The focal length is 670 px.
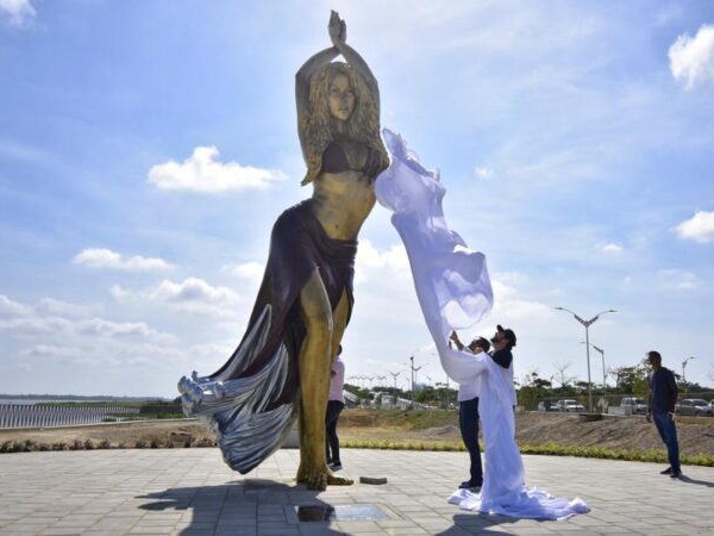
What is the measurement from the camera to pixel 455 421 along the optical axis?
37675mm

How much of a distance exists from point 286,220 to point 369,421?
36446 millimetres

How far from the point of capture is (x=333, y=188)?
7607 millimetres

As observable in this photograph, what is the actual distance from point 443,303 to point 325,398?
66.9 inches

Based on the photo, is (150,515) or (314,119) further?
(314,119)

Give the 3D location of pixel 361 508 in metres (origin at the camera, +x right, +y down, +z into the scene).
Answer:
(0.04, 2.07, 5.78)

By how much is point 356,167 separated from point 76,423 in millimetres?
21131

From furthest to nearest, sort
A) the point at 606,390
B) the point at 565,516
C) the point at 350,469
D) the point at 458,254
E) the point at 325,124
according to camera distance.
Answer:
the point at 606,390 > the point at 350,469 > the point at 325,124 > the point at 458,254 > the point at 565,516

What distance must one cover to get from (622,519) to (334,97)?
5263mm

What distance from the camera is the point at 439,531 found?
4790mm

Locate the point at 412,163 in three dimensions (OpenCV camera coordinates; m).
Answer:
(0.62, -1.16, 7.43)

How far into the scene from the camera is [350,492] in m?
6.74

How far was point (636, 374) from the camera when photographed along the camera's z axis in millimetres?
46838

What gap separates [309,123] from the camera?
781 centimetres

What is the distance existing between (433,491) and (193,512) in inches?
102

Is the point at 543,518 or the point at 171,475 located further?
the point at 171,475

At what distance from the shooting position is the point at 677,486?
7517 mm

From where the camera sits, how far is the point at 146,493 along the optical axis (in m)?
6.65

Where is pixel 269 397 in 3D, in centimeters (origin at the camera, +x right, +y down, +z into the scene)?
(-98, 145, 760)

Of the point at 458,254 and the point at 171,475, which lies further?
the point at 171,475

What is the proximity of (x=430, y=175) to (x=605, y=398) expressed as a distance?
3056 centimetres

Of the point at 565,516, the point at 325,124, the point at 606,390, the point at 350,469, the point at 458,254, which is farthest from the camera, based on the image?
the point at 606,390

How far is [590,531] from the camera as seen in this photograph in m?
4.78
